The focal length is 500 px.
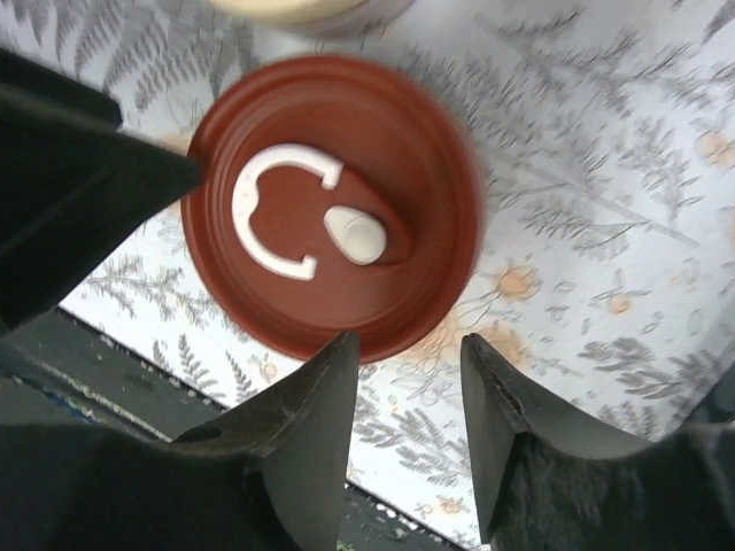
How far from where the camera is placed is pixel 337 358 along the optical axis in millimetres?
116

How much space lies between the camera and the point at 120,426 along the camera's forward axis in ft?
1.082

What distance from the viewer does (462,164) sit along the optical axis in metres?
0.164

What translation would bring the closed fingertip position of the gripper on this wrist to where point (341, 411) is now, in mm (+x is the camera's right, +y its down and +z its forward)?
(-18, 10, -37)

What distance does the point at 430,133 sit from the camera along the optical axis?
0.538ft

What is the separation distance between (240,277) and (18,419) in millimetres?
252

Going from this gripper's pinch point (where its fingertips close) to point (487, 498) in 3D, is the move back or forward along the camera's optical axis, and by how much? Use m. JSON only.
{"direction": "back", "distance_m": 0.055}

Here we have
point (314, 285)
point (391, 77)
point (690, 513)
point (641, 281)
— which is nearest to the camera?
point (690, 513)

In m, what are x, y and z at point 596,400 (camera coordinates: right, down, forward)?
(0.113, 0.062, 0.236)

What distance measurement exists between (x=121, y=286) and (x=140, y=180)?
0.523ft

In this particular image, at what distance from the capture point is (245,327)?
20.2 cm

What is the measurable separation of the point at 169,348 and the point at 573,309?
22.8cm

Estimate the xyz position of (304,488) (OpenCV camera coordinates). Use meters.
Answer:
(-0.009, 0.032, 0.076)

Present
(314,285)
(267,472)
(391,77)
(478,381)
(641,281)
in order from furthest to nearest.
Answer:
(641,281) → (314,285) → (391,77) → (478,381) → (267,472)

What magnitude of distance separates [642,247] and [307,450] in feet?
0.630

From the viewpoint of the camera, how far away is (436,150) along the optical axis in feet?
0.541

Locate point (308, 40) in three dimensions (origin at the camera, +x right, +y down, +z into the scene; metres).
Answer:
(-0.027, -0.108, 0.232)

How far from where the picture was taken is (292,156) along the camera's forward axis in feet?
0.585

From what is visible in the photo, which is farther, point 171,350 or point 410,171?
point 171,350

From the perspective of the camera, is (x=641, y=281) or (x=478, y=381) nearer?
(x=478, y=381)

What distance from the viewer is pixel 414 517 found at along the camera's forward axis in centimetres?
28.4

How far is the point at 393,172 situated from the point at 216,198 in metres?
0.070

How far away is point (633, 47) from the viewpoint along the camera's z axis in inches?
7.63

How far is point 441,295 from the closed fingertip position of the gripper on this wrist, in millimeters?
33

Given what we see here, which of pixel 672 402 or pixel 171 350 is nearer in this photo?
pixel 672 402

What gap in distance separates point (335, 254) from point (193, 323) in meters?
0.145

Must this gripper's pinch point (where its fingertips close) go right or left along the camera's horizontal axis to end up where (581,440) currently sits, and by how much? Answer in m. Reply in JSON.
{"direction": "right", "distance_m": 0.017}
